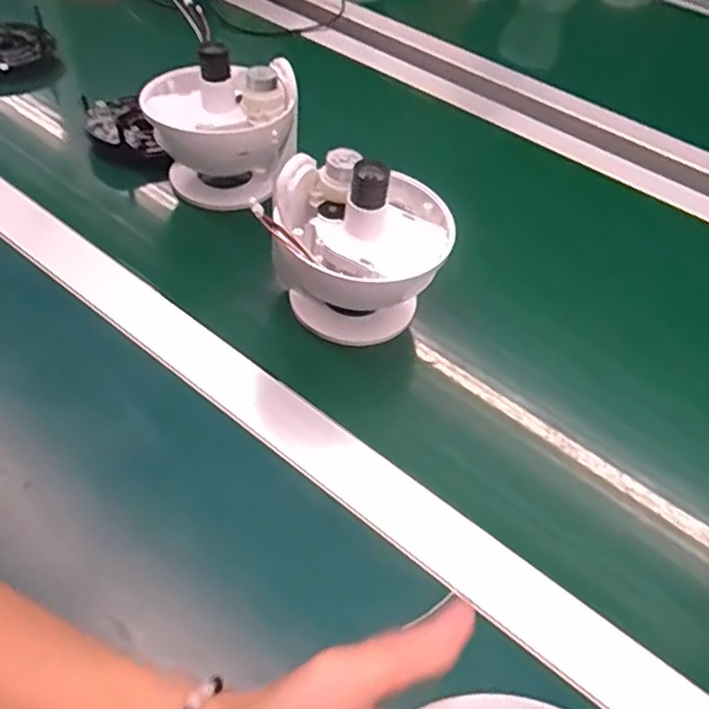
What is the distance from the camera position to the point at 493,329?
996 mm

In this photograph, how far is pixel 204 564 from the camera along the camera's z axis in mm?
354

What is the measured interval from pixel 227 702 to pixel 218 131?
1.317ft

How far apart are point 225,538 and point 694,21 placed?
128.2 centimetres

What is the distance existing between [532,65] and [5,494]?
1305 millimetres

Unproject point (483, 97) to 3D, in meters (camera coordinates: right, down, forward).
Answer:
(0.174, -0.347, 0.872)

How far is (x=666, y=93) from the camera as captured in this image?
125.4cm

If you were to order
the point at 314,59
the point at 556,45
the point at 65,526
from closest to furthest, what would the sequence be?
1. the point at 65,526
2. the point at 314,59
3. the point at 556,45

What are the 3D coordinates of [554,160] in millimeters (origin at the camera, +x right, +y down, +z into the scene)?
(275, -267, 892)

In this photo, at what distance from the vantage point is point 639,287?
932 mm

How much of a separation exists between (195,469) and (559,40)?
4.091 ft

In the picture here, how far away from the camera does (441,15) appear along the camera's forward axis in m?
1.56

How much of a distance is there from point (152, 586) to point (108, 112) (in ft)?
1.44

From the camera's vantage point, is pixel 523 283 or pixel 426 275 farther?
pixel 523 283

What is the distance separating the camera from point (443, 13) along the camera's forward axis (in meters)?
1.55

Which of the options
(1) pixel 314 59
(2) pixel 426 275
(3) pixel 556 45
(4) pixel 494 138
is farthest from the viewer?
(3) pixel 556 45

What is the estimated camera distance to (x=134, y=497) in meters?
0.36

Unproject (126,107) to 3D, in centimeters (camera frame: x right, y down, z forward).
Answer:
(-21.8, -23.6, 61.9)

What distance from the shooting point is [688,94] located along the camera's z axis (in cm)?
123.2

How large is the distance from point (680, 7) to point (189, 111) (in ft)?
3.49

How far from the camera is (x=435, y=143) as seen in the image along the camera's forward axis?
2.892 ft

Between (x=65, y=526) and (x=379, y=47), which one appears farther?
(x=379, y=47)
